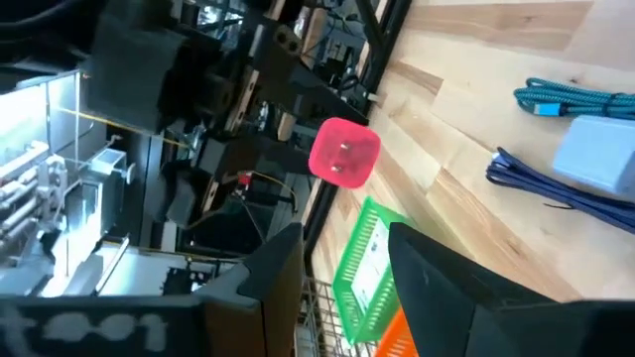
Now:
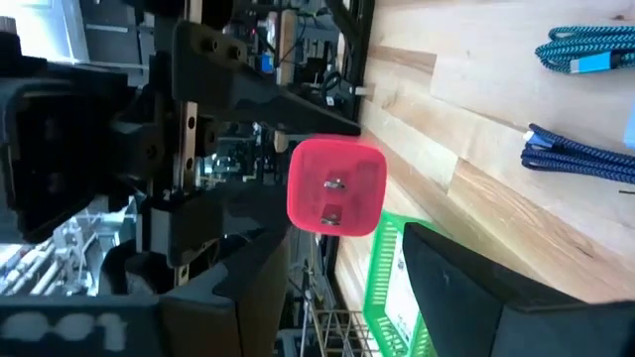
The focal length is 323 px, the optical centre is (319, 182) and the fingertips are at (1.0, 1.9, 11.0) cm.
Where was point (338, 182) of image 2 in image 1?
[348, 147]
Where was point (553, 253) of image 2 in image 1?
[492, 248]
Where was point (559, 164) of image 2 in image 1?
[511, 179]
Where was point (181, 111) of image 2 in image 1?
[247, 76]
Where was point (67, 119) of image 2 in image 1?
[187, 62]
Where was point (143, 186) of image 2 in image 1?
[208, 121]
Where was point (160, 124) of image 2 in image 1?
[233, 81]
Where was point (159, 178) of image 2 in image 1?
[220, 119]
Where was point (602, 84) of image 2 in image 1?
[552, 126]
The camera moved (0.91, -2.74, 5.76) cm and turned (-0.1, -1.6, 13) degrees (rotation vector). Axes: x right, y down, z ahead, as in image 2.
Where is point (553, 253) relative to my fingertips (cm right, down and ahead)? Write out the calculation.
In image 1: (492, 248)
Lens distortion: small
With the camera's turn undone = (492, 248) rotated by (0.1, 1.6, -13) degrees = (514, 206)
Parallax in y = 206 − 253 = -47 px
Pixels from centre = 206 − 182 = 24 px
Depth = (focal length × move down − pixels from centre × move ahead) ÷ parallax = (323 × (-2.74) − 24 × 5.76) ÷ (-47) = (-885.02 − 138.24) ÷ (-47) = -1023.26 ÷ (-47) = 21.8 cm
Right of the camera ≈ 16.0 cm
Down from the camera ≈ 4.9 cm
From the fingertips = (right, down, depth) − fingertips = (16.0, 4.9, 21.8) − (1.0, 1.9, 11.0) = (15.0, 3.0, 10.8) cm
Would the fingertips close on that exact spot? no
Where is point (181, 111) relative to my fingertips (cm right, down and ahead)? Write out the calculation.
In image 1: (247, 76)
Lens distortion: small
With the camera's turn undone = (247, 76) rotated by (0.1, 1.6, -13) degrees = (234, 94)
Parallax in x = 234 − 181 = 53 px
Pixels from centre = 234 − 319 = -85 px
Depth = (focal length × move right − pixels from centre × move ahead) ÷ parallax = (323 × 0.91 − (-85) × 5.76) ÷ 53 = (293.93 − (-489.6)) ÷ 53 = 783.53 ÷ 53 = 14.8 cm
Right of the camera = (x − centre x) × depth ÷ focal length = (181 − 319) × 14.8 ÷ 323 = -6.3 cm
Down from the camera = (y − centre y) × depth ÷ focal length = (111 − 182) × 14.8 ÷ 323 = -3.3 cm
From the fingertips = (right, down, depth) − fingertips = (-6.3, -3.3, 14.8) − (1.0, 1.9, 11.0) = (-7.3, -5.2, 3.8) cm
Would the fingertips close on that exact spot? no
